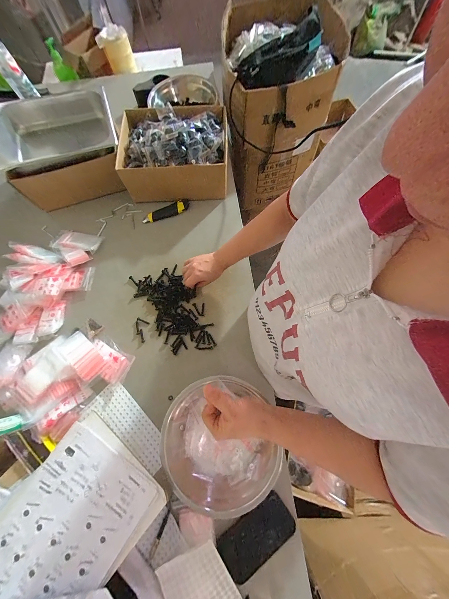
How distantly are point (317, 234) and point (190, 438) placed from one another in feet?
1.65

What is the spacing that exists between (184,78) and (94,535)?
1.31 meters

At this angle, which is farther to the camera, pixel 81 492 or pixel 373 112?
pixel 81 492

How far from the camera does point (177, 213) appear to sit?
0.69 m

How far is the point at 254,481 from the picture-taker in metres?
0.45

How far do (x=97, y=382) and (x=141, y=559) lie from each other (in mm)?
372

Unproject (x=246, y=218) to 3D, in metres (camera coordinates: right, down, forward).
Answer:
(0.116, -0.425, 1.103)

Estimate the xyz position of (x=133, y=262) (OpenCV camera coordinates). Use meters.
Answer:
(-0.282, -0.115, 0.647)

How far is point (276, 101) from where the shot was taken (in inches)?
25.26

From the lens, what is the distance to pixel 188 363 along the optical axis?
54.9 cm

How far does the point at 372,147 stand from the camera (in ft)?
0.65

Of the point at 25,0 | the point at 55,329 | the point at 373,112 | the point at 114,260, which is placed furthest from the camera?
the point at 25,0

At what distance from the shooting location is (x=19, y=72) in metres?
0.79

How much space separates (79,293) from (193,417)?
1.558 feet

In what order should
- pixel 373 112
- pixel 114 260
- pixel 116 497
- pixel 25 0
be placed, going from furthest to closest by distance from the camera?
pixel 25 0
pixel 114 260
pixel 116 497
pixel 373 112

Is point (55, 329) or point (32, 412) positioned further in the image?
point (55, 329)

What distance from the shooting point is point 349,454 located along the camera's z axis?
296 millimetres

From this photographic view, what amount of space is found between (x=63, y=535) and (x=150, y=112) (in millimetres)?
1045

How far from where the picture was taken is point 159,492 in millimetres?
398

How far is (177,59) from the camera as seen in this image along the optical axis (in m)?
1.03

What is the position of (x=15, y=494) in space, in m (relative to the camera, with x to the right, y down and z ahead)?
(-0.390, 0.364, 0.390)

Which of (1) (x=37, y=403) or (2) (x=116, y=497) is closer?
(2) (x=116, y=497)

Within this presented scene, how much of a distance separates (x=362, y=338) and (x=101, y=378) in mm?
578
